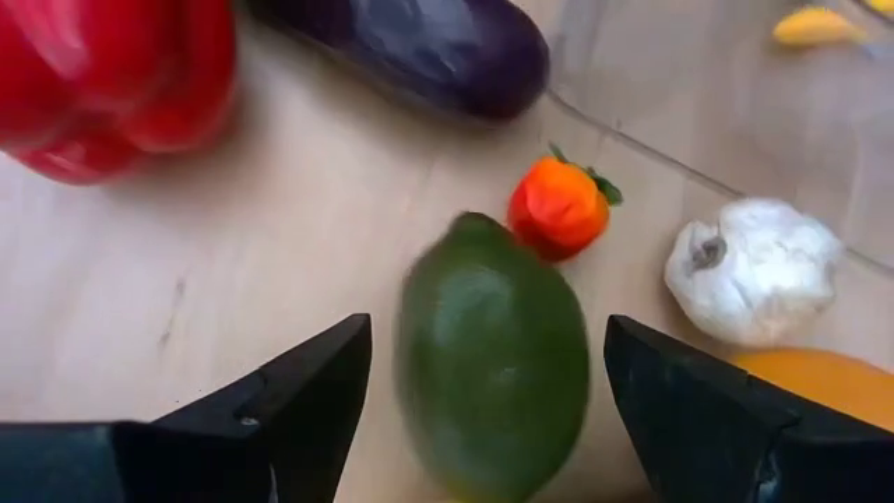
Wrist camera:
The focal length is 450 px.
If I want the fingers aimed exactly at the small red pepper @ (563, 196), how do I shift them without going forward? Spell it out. Right by two centimetres, up by three centimetres
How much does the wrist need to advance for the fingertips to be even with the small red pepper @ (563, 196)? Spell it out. Three centimetres
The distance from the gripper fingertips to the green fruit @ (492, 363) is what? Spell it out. One centimetre
